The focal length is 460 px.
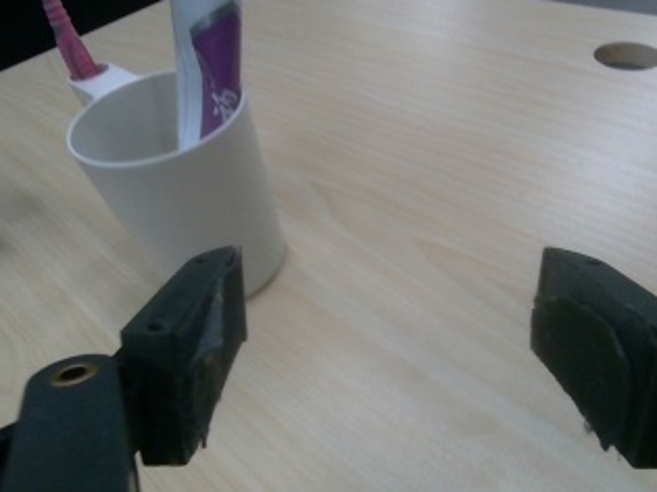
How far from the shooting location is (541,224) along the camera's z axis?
0.246 m

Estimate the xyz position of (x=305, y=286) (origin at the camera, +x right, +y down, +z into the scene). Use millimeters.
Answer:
(-12, 22, 242)

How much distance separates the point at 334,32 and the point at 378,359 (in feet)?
1.196

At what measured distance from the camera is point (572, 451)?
0.169m

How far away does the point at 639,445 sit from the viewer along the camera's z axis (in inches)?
2.69

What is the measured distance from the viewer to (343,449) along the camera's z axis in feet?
0.604

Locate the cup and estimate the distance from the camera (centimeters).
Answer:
(180,190), 18.1 centimeters

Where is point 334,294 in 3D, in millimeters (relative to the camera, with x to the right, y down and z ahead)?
(4, 25, 236)

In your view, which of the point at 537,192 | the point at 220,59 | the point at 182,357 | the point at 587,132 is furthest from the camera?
the point at 587,132

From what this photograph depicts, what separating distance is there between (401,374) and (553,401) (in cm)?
6.3

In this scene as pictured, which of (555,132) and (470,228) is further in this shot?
(555,132)

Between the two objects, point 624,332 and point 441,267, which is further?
point 441,267

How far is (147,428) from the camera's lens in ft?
0.230

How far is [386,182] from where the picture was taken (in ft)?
0.947

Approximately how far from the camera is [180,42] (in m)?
0.191

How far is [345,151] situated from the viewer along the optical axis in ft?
1.044

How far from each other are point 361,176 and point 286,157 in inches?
2.37

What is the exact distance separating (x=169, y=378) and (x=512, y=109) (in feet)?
1.056
